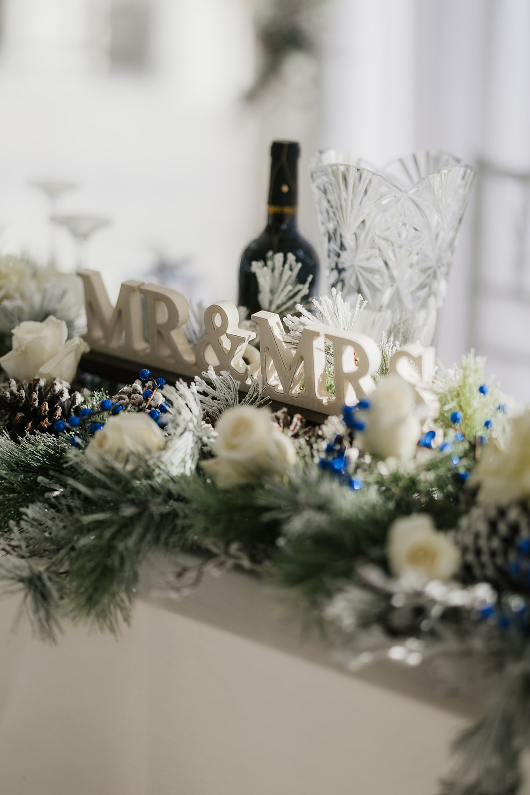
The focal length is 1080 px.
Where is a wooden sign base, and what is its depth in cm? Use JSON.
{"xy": [132, 374], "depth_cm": 105.7}
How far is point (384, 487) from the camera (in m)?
0.827
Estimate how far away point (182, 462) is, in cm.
86.6
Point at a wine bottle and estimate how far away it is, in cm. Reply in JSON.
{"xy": [279, 228], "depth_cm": 111.8}
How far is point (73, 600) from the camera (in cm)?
81.6
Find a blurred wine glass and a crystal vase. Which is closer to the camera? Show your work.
Blurred wine glass: at (53, 199), depth ~ 162.7 cm
Crystal vase: at (391, 235), depth ~ 102.6 cm
Compare the depths: 102.6 < 162.7
Closer: crystal vase
